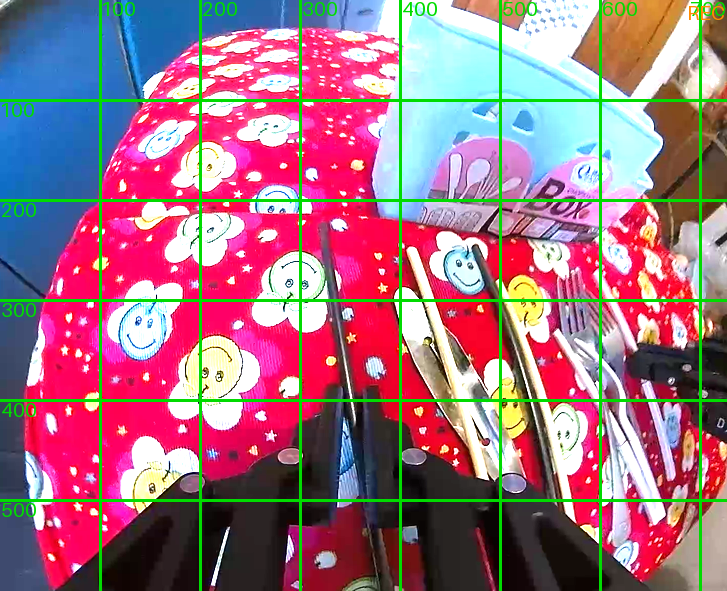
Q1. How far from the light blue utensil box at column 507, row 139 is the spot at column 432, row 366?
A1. approximately 10.7 cm

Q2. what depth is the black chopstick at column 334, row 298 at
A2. approximately 13.8 cm

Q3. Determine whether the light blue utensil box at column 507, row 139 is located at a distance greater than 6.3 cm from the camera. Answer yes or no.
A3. yes

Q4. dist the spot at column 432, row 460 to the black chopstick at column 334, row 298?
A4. approximately 8.2 cm

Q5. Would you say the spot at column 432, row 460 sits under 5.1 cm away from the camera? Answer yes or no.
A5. no

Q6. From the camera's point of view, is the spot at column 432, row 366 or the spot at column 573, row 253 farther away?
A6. the spot at column 573, row 253

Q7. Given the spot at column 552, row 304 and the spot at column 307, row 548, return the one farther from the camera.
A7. the spot at column 552, row 304

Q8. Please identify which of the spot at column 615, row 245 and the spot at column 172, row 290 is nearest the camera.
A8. the spot at column 172, row 290

